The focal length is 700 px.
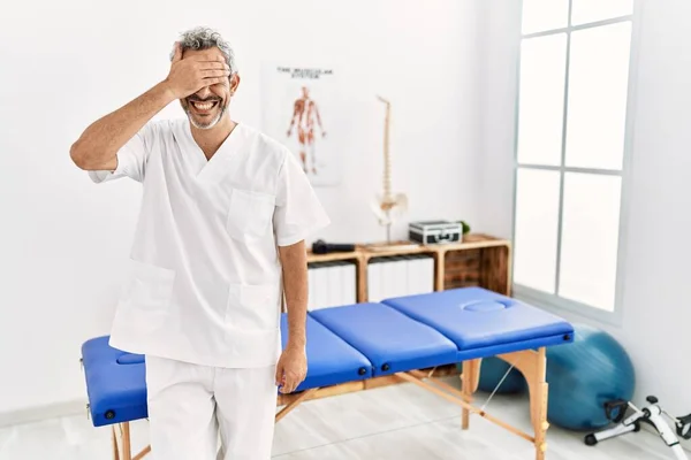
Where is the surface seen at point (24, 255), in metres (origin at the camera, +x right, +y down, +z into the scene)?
(-1.41, 0.11, 3.07)

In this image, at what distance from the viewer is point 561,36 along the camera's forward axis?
3479mm

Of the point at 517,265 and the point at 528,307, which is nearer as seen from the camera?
the point at 528,307

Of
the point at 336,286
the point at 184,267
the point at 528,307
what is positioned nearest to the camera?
the point at 184,267

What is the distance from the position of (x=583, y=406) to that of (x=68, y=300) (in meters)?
2.31

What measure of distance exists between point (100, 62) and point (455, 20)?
1890 millimetres

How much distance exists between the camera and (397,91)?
3.74 meters

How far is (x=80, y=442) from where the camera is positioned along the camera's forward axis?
298cm

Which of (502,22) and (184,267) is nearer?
(184,267)

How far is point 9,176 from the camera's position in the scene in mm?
3010

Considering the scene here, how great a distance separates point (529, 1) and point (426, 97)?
72cm

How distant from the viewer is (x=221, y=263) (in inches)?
68.4

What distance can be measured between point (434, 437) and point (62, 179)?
6.53 feet

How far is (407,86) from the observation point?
376 centimetres

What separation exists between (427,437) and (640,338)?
1.04 meters

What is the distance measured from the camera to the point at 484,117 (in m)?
4.01

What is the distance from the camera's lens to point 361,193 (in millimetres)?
3732

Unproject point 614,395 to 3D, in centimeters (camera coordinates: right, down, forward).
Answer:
(114, 70, 297)

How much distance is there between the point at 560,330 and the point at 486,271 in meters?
1.39

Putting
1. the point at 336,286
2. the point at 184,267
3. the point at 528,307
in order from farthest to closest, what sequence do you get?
the point at 336,286 → the point at 528,307 → the point at 184,267

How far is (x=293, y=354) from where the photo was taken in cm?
182

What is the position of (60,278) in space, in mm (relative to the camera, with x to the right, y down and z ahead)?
(-1285, 221, 3156)
